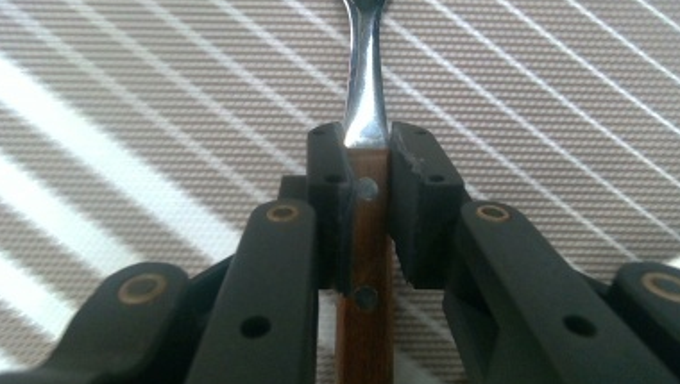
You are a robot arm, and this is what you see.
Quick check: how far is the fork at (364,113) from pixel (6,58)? Estimated: 4.1 inches.
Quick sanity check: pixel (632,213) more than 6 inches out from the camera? No.
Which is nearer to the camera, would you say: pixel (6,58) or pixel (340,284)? That's pixel (340,284).
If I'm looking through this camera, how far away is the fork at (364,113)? I'd say 4.0 inches.
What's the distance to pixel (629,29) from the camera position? 4.5 inches from the camera.
